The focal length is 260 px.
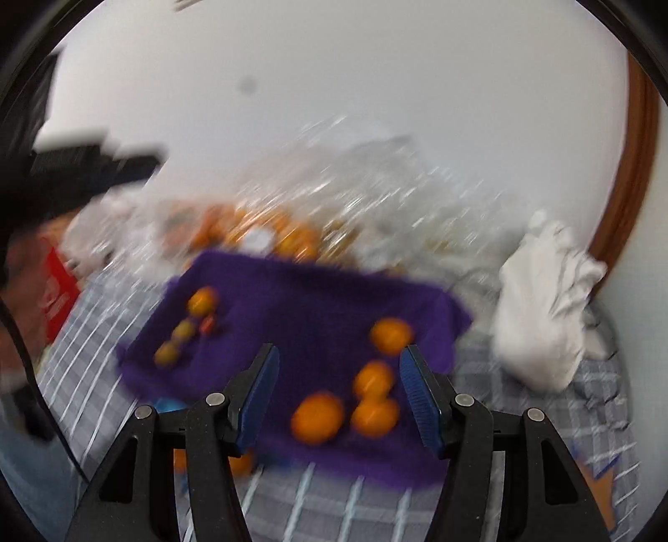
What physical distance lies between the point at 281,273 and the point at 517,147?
0.401 meters

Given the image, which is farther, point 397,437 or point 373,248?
point 373,248

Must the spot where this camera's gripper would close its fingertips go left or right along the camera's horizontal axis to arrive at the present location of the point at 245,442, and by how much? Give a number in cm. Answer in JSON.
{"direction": "left", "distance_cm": 2.8}

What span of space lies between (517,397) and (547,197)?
339 millimetres

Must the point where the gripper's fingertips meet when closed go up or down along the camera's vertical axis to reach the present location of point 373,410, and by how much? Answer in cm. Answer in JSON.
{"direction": "down", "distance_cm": 6.6}

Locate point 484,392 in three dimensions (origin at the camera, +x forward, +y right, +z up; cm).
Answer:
(21.4, 14.6, -11.0)

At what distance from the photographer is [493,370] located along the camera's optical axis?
0.227 meters

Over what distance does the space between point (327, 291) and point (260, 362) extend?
0.218m

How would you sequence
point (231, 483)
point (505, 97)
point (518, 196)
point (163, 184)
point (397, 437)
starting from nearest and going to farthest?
point (231, 483), point (397, 437), point (505, 97), point (518, 196), point (163, 184)

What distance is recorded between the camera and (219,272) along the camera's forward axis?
0.325 m

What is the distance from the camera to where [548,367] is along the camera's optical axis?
0.591ft

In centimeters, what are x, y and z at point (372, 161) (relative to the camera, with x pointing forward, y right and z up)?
(34.1, 4.7, 17.7)

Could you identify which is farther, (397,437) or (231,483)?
(397,437)

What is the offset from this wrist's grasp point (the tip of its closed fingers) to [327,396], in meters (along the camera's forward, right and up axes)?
(0.077, -0.011, -0.061)

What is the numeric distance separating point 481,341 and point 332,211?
0.891 ft

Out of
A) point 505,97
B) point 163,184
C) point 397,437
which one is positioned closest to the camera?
point 397,437

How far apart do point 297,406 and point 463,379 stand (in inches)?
6.58

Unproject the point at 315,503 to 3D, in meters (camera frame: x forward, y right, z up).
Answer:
(0.153, -0.020, -0.181)

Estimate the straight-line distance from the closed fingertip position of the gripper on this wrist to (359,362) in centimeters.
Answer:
12.7

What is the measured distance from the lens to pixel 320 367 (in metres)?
0.246

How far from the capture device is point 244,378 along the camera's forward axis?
0.084m

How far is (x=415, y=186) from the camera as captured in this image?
325 mm

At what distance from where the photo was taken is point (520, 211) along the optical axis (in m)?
0.349

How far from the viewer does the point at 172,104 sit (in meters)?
0.320

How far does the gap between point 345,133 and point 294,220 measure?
157 millimetres

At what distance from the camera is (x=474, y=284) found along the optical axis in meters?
0.324
